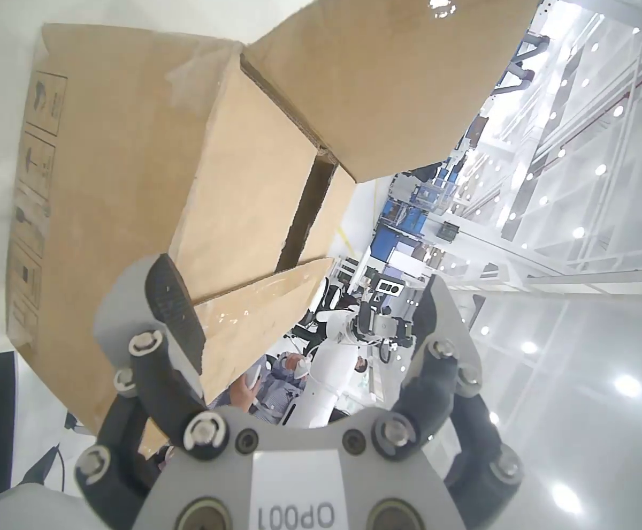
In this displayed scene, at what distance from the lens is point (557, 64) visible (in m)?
5.33

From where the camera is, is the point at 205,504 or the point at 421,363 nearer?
the point at 205,504

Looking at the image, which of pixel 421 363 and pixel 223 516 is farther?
pixel 421 363

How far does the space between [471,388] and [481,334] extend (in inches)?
347.10

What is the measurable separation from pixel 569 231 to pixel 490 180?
2448 millimetres

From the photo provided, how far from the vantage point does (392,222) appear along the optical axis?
8.13 meters

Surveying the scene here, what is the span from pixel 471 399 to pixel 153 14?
0.33 meters

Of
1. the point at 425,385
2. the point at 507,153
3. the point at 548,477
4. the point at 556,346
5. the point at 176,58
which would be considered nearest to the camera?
the point at 425,385

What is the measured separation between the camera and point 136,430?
6.8 cm

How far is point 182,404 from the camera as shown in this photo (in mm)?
64

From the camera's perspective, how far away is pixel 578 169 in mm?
5869

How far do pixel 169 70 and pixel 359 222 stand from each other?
5626mm

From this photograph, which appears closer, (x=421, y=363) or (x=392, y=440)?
(x=392, y=440)

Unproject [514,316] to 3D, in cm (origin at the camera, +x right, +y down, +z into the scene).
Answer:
(509.3, 134.3, 678.0)

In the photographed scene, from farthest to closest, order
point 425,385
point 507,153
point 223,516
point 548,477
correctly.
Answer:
point 507,153
point 548,477
point 425,385
point 223,516

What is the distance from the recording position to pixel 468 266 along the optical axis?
7.78m

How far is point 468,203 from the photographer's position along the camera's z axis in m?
7.97

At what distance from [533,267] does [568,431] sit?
12.447 ft

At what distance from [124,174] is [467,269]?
886.3cm

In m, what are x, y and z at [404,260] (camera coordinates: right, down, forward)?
(2.571, -0.128, 8.054)

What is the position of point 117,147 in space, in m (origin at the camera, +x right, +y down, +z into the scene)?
(-0.098, -0.057, 0.114)

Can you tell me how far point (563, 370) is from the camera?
197.33 inches

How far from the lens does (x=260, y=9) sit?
0.28m
